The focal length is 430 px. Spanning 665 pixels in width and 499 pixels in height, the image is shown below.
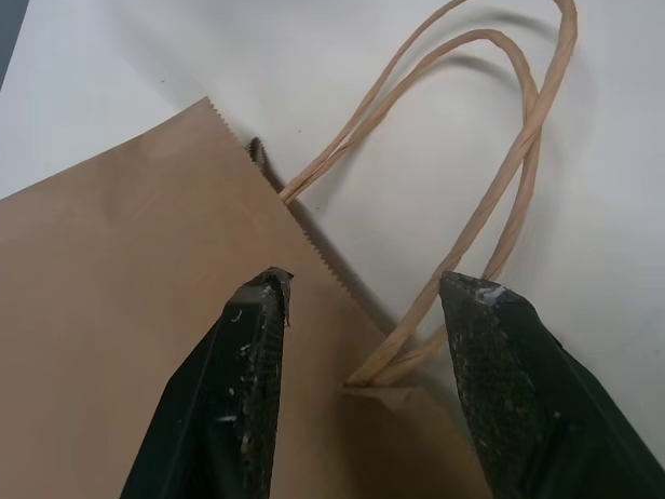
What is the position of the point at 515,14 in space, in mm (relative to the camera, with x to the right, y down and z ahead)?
(52, -68, 121)

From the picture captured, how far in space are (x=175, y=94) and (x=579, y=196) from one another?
0.698ft

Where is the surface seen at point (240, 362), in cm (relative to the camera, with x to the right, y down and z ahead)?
(-1.5, 1.8, 6.8)

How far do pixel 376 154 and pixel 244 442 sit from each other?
0.350 feet

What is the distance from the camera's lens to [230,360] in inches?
2.68

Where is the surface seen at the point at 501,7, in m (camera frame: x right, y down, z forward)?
(0.050, -0.072, 0.124)

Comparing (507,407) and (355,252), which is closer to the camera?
(507,407)

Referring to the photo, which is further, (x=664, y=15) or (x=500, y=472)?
(x=664, y=15)

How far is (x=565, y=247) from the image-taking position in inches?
4.20

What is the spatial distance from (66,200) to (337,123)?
11.1 centimetres

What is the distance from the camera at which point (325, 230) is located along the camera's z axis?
15.4 cm

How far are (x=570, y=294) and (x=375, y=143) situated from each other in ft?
0.253

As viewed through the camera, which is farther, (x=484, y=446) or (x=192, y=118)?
(x=192, y=118)

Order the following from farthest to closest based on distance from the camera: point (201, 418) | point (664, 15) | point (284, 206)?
point (284, 206)
point (664, 15)
point (201, 418)

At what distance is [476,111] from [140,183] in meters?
0.124

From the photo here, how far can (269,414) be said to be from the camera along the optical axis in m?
0.077

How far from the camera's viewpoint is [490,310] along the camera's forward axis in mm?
77

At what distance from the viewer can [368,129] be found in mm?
148

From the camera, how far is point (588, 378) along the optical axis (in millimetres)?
63

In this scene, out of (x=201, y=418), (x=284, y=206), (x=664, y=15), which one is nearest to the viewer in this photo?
(x=201, y=418)

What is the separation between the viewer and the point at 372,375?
0.321 ft

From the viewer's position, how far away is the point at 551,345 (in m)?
0.067

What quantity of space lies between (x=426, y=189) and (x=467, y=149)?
0.055 ft
